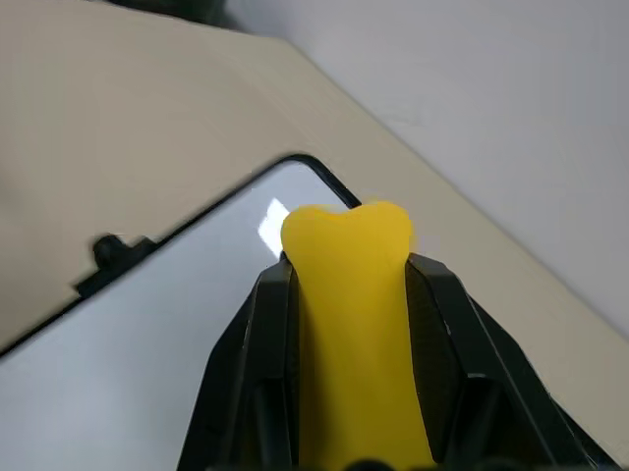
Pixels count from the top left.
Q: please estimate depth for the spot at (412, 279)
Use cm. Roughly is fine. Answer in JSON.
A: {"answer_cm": 9}
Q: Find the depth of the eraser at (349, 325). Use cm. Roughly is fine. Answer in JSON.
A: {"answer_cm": 9}
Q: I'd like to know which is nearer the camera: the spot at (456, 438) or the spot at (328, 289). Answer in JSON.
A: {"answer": "spot at (456, 438)"}
